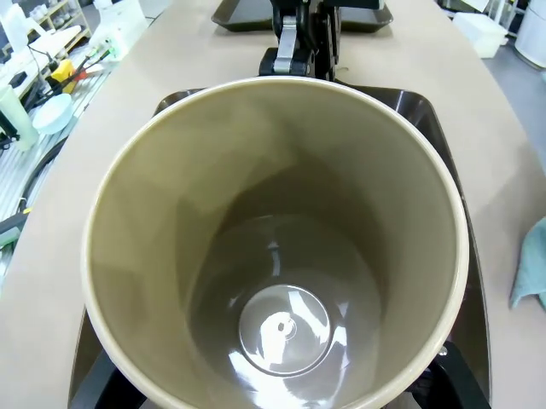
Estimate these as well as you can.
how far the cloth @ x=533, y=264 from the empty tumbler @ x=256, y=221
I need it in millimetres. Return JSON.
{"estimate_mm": 236}
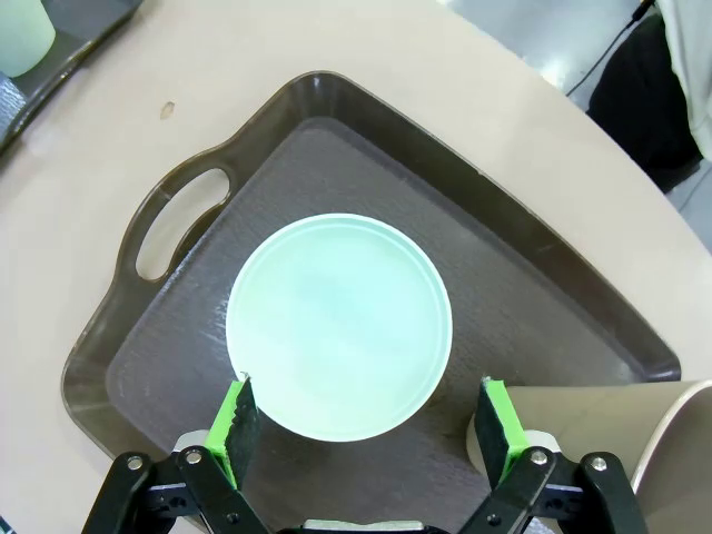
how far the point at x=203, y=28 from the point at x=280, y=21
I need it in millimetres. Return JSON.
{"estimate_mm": 66}
